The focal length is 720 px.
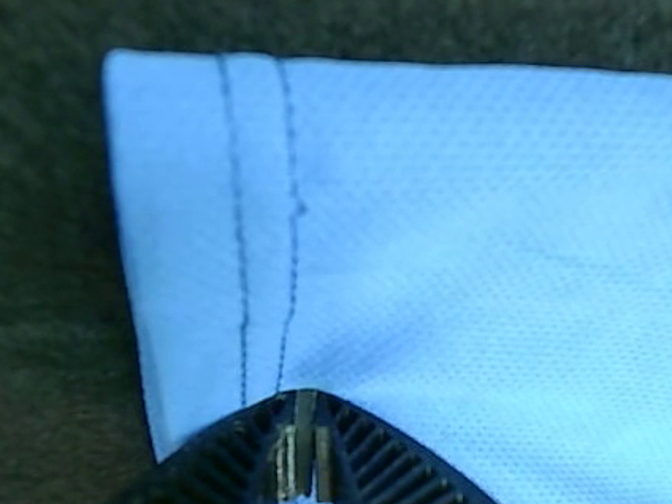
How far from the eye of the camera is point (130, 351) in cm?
13.0

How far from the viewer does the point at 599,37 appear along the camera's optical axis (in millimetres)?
112

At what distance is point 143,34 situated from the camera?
10.7 centimetres

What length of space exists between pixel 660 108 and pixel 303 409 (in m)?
0.073

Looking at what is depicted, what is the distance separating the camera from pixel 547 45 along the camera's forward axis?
112mm

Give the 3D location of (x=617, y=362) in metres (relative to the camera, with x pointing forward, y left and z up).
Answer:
(0.126, -0.050, -0.020)

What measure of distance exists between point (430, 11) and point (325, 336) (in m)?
0.052

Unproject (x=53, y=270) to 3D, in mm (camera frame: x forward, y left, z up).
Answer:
(123, 47, -3)

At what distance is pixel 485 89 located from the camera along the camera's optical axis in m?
0.103

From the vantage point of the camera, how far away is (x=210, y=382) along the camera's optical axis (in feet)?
0.382

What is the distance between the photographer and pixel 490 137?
10.4 cm

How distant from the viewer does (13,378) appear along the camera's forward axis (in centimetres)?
13.1

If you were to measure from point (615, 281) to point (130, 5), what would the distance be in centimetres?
8.8

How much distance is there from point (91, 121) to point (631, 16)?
8.3 cm

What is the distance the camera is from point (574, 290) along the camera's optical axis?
0.396ft

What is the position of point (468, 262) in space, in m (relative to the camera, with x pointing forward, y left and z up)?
(0.116, -0.021, -0.002)

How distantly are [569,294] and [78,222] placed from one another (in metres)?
0.082
